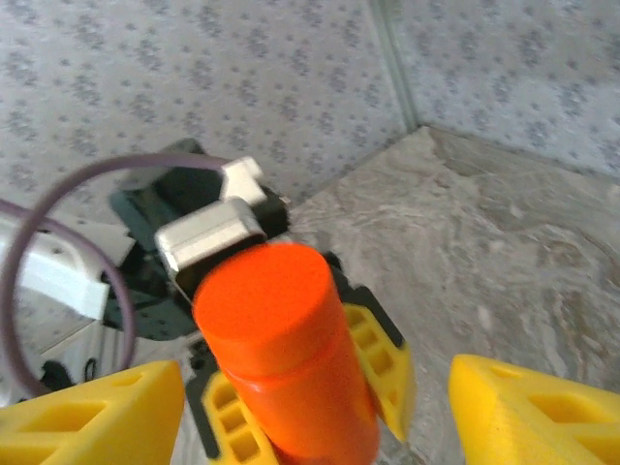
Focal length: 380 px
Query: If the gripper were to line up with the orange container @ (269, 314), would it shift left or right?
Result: Left.
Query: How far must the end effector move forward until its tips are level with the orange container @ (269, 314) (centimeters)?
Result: 2.8 cm.
